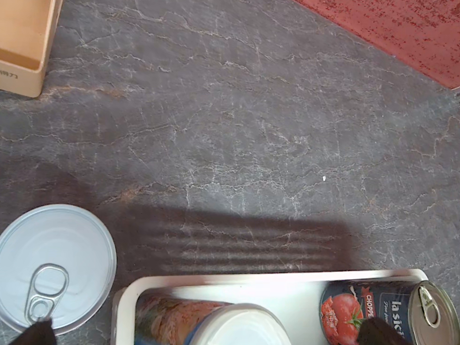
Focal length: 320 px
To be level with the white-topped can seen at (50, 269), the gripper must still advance 0.09 meters.
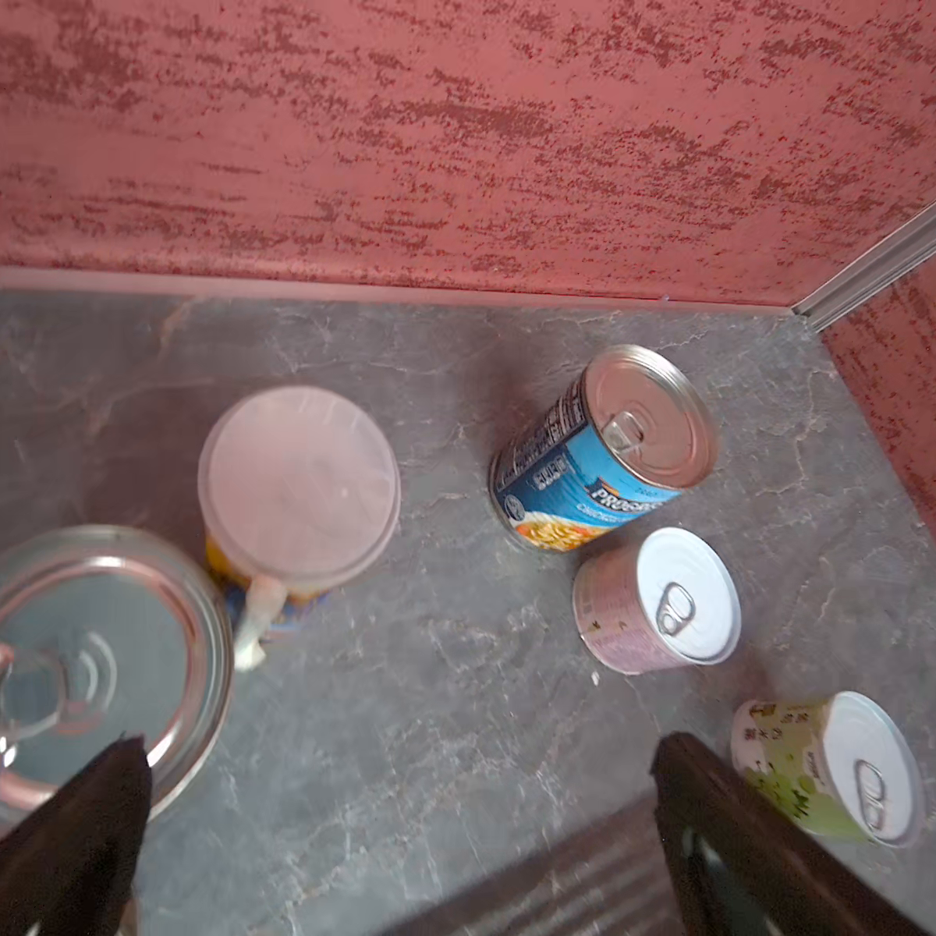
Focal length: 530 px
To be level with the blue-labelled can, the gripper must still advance 0.19 meters.
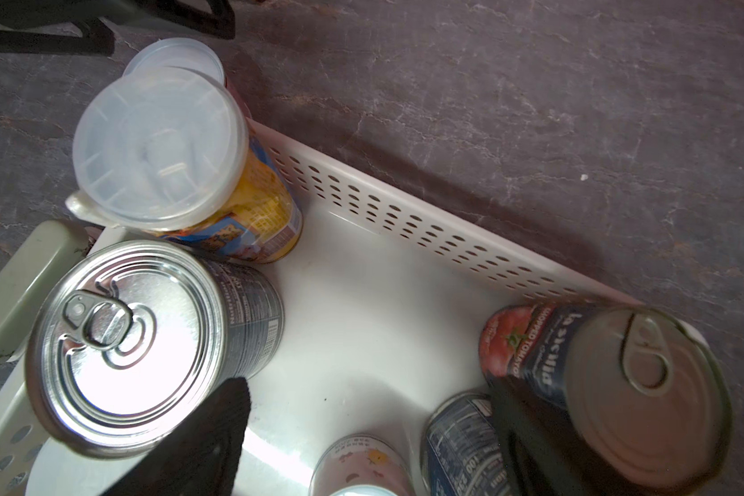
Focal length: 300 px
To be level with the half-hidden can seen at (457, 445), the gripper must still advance 0.04 meters.
